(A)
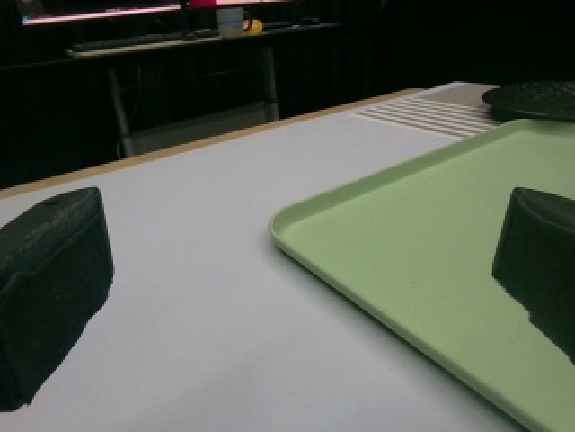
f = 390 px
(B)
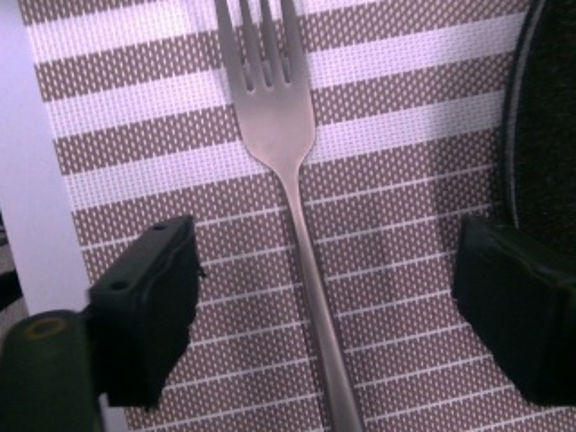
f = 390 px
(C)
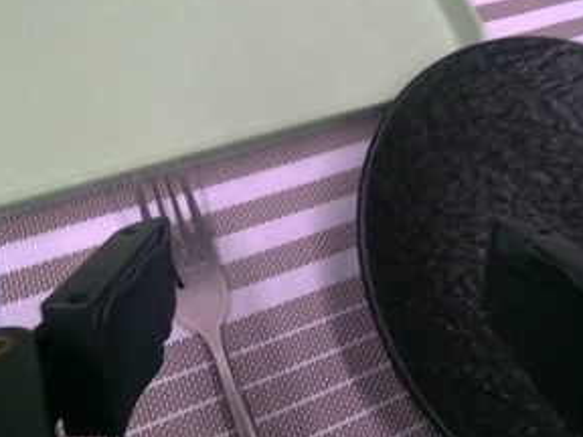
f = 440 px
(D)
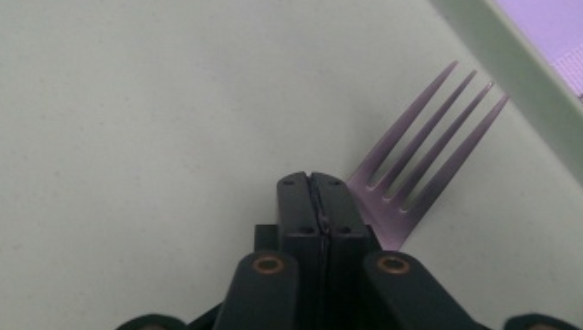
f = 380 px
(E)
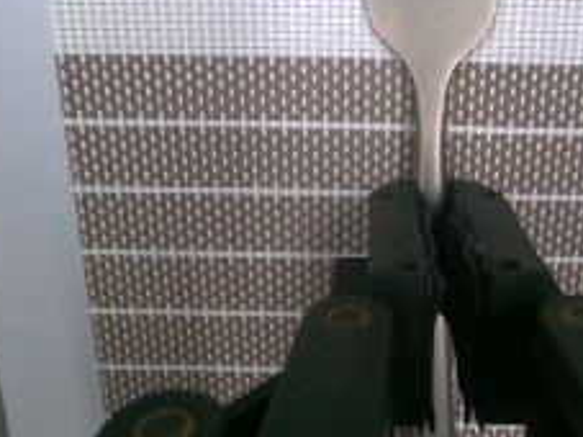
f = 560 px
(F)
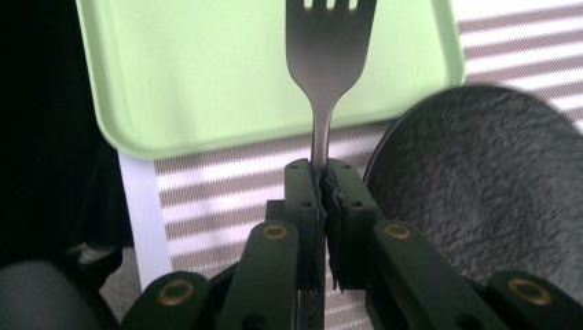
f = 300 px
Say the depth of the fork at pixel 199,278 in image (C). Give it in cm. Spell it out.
seventeen centimetres

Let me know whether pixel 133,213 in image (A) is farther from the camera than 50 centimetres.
nope

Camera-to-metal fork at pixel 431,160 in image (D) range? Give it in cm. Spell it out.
twelve centimetres

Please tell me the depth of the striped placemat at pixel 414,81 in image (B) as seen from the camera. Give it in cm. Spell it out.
twelve centimetres

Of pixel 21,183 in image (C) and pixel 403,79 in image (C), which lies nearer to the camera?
pixel 21,183 in image (C)

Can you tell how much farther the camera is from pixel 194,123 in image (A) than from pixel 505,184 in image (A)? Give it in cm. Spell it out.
one hundred thirty centimetres

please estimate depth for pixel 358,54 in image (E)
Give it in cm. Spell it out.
ten centimetres

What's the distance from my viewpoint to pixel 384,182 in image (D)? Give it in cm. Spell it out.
ten centimetres

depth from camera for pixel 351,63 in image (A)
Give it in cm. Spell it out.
one hundred seventy-five centimetres

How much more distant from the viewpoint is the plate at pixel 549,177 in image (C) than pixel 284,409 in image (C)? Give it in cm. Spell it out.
four centimetres

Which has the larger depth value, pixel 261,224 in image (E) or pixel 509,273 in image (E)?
pixel 261,224 in image (E)

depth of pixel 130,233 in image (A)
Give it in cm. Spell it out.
thirty-one centimetres

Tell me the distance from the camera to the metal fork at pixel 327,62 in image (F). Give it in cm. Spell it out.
ten centimetres

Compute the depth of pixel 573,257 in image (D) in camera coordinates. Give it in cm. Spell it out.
eleven centimetres

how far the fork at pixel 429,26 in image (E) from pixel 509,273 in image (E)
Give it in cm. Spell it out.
five centimetres

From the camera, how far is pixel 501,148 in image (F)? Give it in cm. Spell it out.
twenty-three centimetres

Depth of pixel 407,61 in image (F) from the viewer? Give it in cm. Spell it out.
twenty-four centimetres

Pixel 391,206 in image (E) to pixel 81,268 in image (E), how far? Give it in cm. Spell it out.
seven centimetres

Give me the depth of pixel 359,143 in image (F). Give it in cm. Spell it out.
twenty-three centimetres

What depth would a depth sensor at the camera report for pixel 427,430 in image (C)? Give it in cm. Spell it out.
seventeen centimetres

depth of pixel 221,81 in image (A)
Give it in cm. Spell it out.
one hundred seventy-five centimetres

